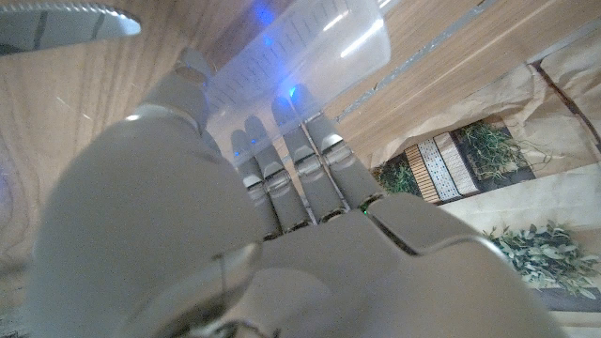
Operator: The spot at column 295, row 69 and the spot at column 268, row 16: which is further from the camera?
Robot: The spot at column 268, row 16
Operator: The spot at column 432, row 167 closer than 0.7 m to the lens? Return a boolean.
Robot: True
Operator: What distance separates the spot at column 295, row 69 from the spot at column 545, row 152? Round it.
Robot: 0.47 m
